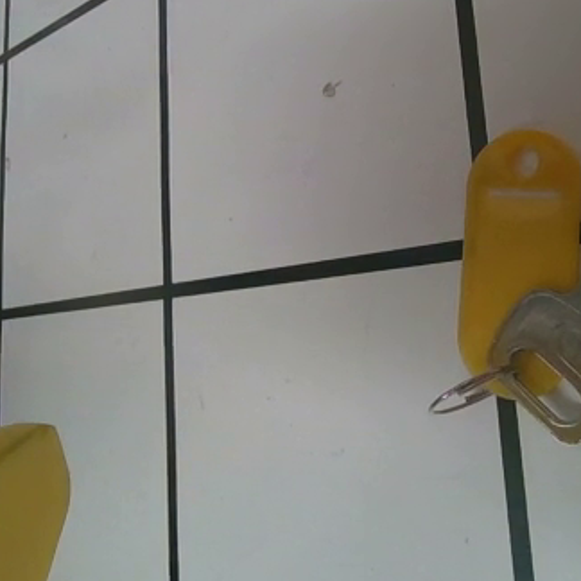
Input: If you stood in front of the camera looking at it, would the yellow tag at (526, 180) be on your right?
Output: no
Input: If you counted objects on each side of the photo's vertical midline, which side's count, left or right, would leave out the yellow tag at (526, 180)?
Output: left
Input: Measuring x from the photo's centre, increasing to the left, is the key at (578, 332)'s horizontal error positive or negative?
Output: negative
